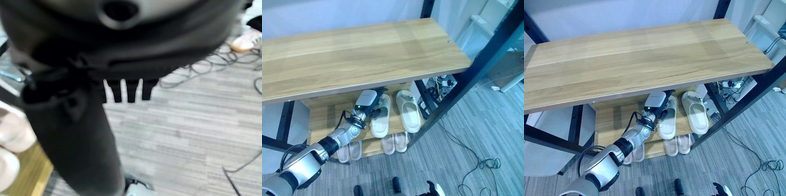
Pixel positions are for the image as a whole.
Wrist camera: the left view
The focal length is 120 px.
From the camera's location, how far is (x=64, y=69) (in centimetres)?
6.3

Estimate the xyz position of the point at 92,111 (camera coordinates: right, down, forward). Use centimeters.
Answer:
(-2.3, 0.6, 7.2)

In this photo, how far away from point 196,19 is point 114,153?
0.09m

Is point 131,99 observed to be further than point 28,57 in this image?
Yes

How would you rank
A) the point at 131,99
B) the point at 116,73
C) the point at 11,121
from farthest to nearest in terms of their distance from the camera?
the point at 11,121
the point at 131,99
the point at 116,73

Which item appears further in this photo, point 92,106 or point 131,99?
point 131,99

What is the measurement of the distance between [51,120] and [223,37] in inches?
3.57

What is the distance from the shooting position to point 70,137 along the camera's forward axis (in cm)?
6.8

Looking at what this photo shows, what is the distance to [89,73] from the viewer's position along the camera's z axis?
6.4cm

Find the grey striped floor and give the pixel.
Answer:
(184, 122)

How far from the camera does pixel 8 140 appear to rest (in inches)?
11.77

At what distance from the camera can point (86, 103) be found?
0.07m

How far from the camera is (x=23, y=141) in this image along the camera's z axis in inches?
11.61

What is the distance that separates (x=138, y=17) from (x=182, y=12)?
1.6cm

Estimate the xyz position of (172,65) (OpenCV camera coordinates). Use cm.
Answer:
(2.0, -1.8, 6.0)

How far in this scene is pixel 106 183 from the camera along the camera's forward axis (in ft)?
0.30

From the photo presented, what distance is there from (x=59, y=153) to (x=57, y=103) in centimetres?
3.1

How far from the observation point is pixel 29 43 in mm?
53
